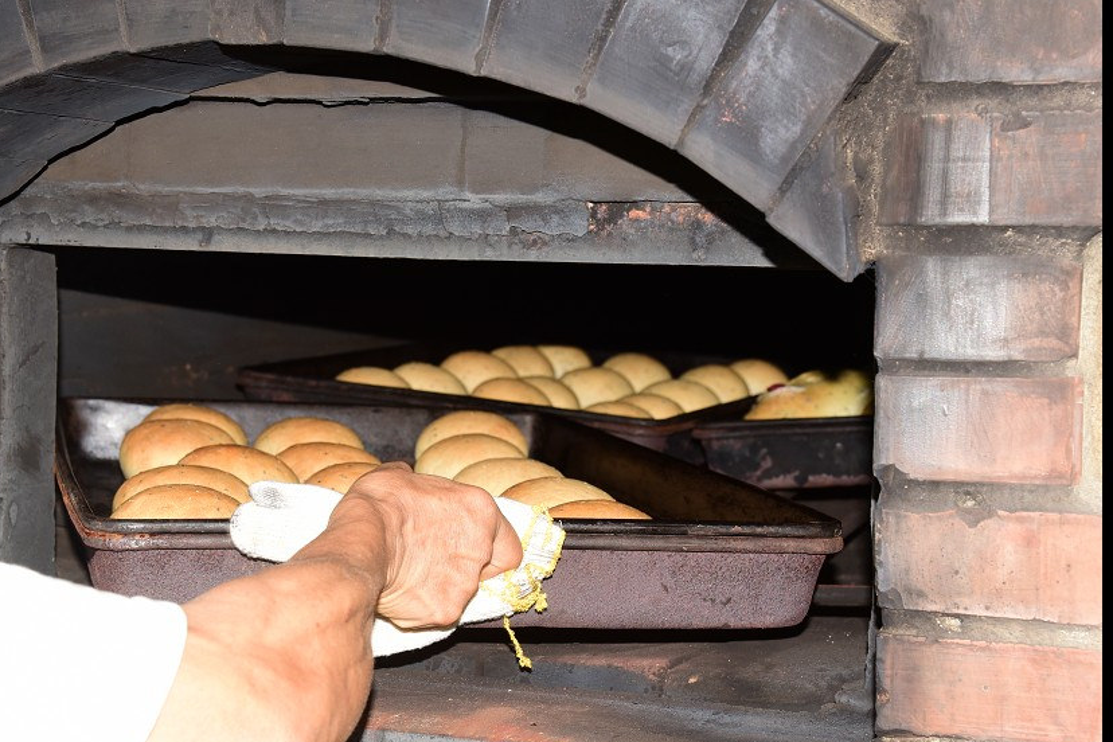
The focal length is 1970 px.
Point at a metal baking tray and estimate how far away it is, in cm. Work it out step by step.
Location: (596, 563)
Endpoints: (62, 481), (838, 547)
Size in the image = √((838 − 62)² + (547 − 481)²) = 779 px
Real size ≈ 46.8 cm
Distance from the camera = focal length × real size / size in the image = 1970 × 46.8 / 779 = 118.4 cm
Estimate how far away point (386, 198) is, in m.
1.213
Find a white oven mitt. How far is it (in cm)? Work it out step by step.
Location: (309, 518)
Endpoints: (230, 520), (543, 590)
Size in the image = √((543 − 230)² + (590 − 520)²) = 321 px
Real size ≈ 17.3 cm
Distance from the camera = focal length × real size / size in the image = 1970 × 17.3 / 321 = 106.2 cm
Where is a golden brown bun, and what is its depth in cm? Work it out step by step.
Location: (183, 480)
Endpoints: (120, 487), (246, 485)
Size in the image = √((246 − 120)² + (487 − 485)²) = 126 px
Real size ≈ 8.7 cm
Distance from the camera = focal length × real size / size in the image = 1970 × 8.7 / 126 = 136.0 cm
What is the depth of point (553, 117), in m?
1.168
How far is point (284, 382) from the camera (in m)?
1.761
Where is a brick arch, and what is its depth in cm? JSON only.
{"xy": [163, 28], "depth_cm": 108.7}
